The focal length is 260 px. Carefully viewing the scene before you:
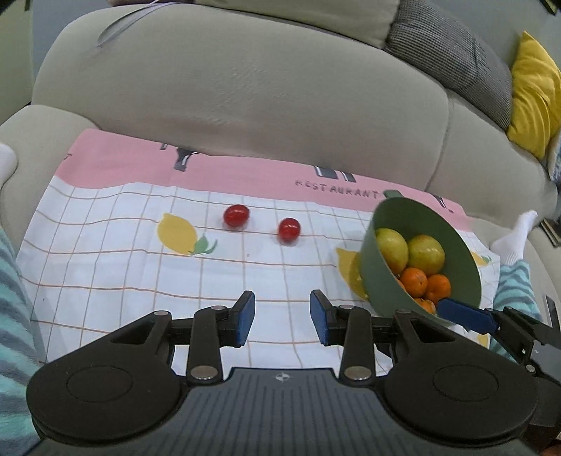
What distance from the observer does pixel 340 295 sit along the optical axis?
0.309 meters

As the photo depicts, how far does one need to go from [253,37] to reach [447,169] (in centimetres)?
54.2

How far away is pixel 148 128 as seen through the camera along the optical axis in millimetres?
421

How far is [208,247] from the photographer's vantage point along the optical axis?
305mm

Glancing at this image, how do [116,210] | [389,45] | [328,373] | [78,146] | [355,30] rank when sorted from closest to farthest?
[328,373], [116,210], [78,146], [355,30], [389,45]

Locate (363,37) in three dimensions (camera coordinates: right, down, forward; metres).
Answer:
(0.176, -0.423, 0.429)

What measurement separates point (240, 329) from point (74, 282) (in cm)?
26.3

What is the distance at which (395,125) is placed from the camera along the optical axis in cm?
48.7

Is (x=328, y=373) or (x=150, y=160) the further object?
(x=150, y=160)

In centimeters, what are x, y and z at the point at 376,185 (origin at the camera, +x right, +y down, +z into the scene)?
(19.5, -9.9, 50.8)

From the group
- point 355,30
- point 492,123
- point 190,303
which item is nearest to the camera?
point 190,303

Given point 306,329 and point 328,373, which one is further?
point 306,329

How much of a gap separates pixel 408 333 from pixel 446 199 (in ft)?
2.093

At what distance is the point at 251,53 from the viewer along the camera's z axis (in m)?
0.387

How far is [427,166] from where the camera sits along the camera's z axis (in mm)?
547

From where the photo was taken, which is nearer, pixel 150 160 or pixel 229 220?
pixel 229 220

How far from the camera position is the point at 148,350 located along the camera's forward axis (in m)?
0.065

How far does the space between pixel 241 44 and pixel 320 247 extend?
38.0cm

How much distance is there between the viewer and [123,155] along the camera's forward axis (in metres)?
0.376

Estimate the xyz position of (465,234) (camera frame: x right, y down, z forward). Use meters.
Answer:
(0.436, 0.004, 0.513)

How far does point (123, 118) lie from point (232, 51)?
240mm

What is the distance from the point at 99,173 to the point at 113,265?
0.190m

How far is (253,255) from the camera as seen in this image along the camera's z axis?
31.6cm
